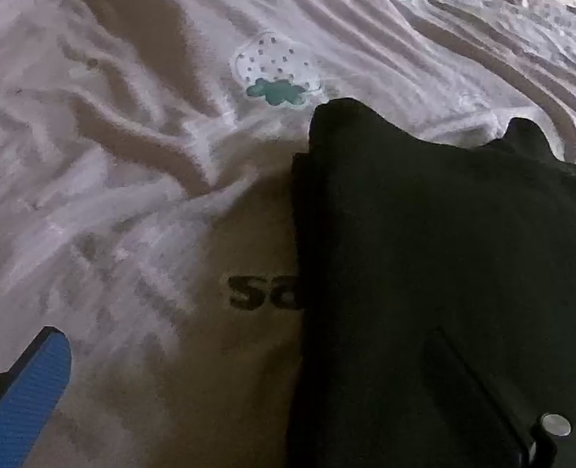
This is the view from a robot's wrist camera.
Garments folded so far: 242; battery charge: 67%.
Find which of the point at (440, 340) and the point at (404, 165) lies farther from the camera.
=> It would be the point at (404, 165).
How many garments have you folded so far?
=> I have folded 242 garments so far.
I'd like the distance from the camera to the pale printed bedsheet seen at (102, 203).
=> The depth is 7.9 in.
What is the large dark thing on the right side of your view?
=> It is a piece of black fabric that looks like a garment.
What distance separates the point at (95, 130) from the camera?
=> Around 9.3 in.
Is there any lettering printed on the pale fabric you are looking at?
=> Yes, partly covered lettering.
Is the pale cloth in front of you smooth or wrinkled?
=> The pale cloth is wrinkled.
